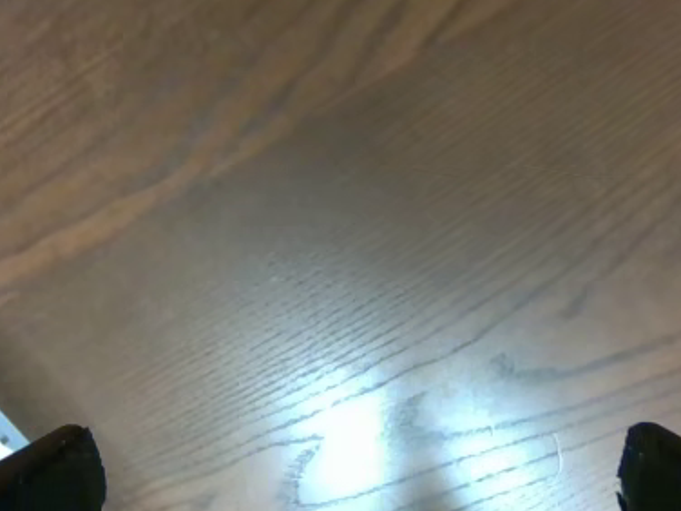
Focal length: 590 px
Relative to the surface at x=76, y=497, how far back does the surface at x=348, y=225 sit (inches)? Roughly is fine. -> around 10 inches
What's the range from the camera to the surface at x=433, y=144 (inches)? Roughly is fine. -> around 13 inches
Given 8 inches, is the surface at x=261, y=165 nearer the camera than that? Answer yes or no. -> no
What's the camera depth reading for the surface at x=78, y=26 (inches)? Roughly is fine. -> around 13 inches
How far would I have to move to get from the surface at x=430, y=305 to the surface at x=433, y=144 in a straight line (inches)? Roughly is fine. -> around 4 inches
